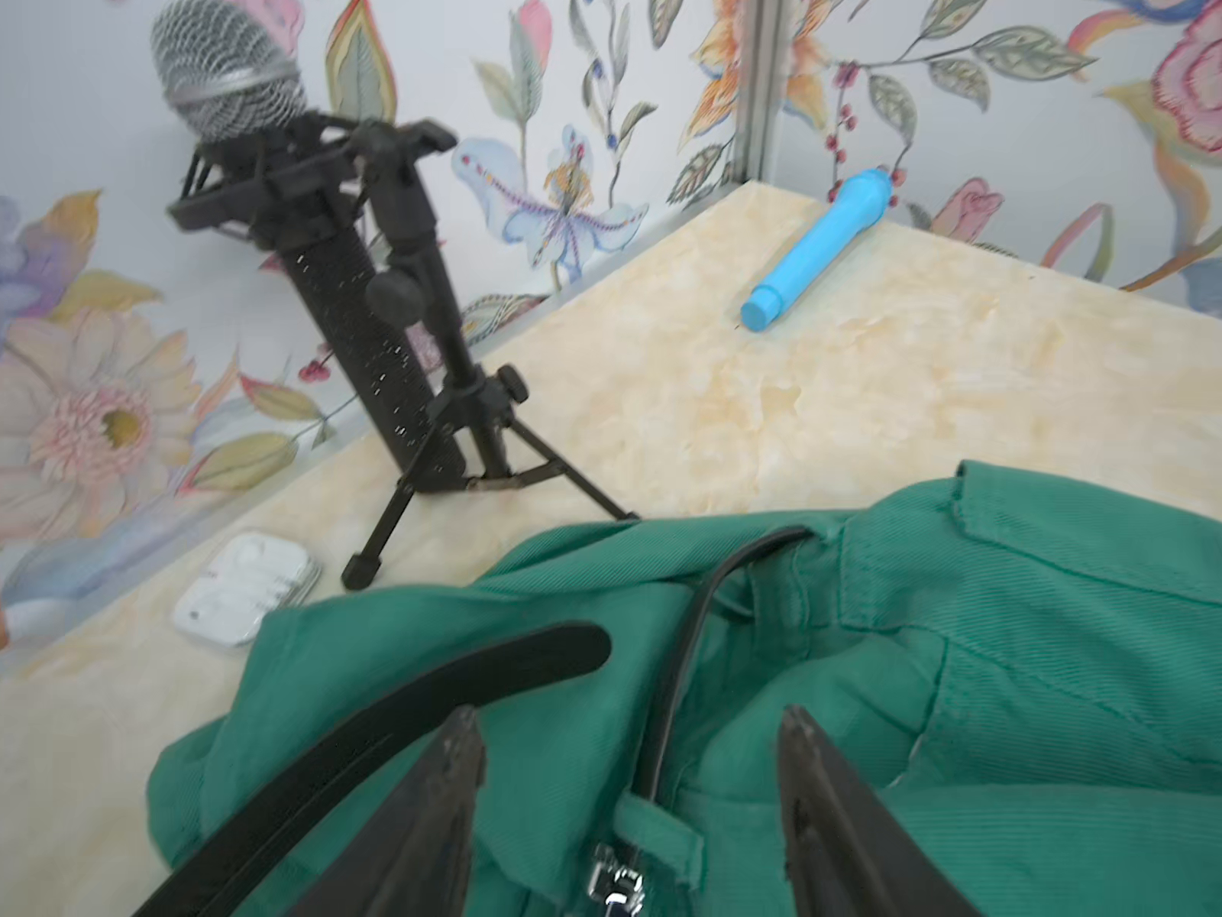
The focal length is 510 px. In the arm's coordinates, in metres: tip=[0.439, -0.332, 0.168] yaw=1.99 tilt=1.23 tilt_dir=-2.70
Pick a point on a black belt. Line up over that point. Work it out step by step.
Black belt: at (396, 716)
Where the gripper would land: (650, 835)
Gap right in the picture: about -0.097 m
Gap up in the picture: about 0.036 m
Picture right, in the arm's axes = (cos(yaw), sin(yaw)) = (cos(1.99), sin(1.99)) = (-0.407, 0.913)
Picture up, in the arm's axes = (-sin(yaw), cos(yaw)) = (-0.913, -0.407)
Move = gap right * picture right + gap up * picture up = -0.097 * (-0.407, 0.913) + 0.036 * (-0.913, -0.407) = (0.007, -0.103) m
New position = tip + move = (0.439, -0.332) + (0.007, -0.103) = (0.446, -0.435) m
Length of the move = sqrt(0.007^2 + (-0.103)^2) = 0.103 m
Lined up before moving (within 0.02 m)? 0.103 >= 0.02, so no
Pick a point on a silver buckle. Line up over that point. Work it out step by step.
Silver buckle: at (618, 880)
Where the gripper would land: (650, 835)
Gap right in the picture: about -0.011 m
Gap up in the picture: about -0.009 m
Picture right, in the arm's axes = (cos(yaw), sin(yaw)) = (cos(1.99), sin(1.99)) = (-0.407, 0.913)
Picture up, in the arm's axes = (-sin(yaw), cos(yaw)) = (-0.913, -0.407)
Move = gap right * picture right + gap up * picture up = -0.011 * (-0.407, 0.913) + (-0.009) * (-0.913, -0.407) = (0.013, -0.006) m
New position = tip + move = (0.439, -0.332) + (0.013, -0.006) = (0.452, -0.338) m
Length of the move = sqrt(0.013^2 + (-0.006)^2) = 0.014 m
Lined up before moving (within 0.02 m)? 0.014 < 0.02, so yes
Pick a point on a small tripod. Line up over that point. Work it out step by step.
Small tripod: at (435, 296)
Where the gripper would land: (650, 835)
Gap right in the picture: about -0.082 m
Gap up in the picture: about 0.162 m
Picture right, in the arm's axes = (cos(yaw), sin(yaw)) = (cos(1.99), sin(1.99)) = (-0.407, 0.913)
Picture up, in the arm's axes = (-sin(yaw), cos(yaw)) = (-0.913, -0.407)
Move = gap right * picture right + gap up * picture up = -0.082 * (-0.407, 0.913) + 0.162 * (-0.913, -0.407) = (-0.115, -0.141) m
New position = tip + move = (0.439, -0.332) + (-0.115, -0.141) = (0.324, -0.473) m
Length of the move = sqrt((-0.115)^2 + (-0.141)^2) = 0.182 m
Lined up before moving (within 0.02 m)? 0.182 >= 0.02, so no
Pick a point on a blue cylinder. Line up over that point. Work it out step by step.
Blue cylinder: at (820, 246)
Where the gripper would land: (650, 835)
Gap right in the picture: about 0.159 m
Gap up in the picture: about 0.400 m
Picture right, in the arm's axes = (cos(yaw), sin(yaw)) = (cos(1.99), sin(1.99)) = (-0.407, 0.913)
Picture up, in the arm's axes = (-sin(yaw), cos(yaw)) = (-0.913, -0.407)
Move = gap right * picture right + gap up * picture up = 0.159 * (-0.407, 0.913) + 0.400 * (-0.913, -0.407) = (-0.430, -0.018) m
New position = tip + move = (0.439, -0.332) + (-0.430, -0.018) = (0.009, -0.350) m
Length of the move = sqrt((-0.430)^2 + (-0.018)^2) = 0.430 m
Lined up before moving (within 0.02 m)? 0.430 >= 0.02, so no
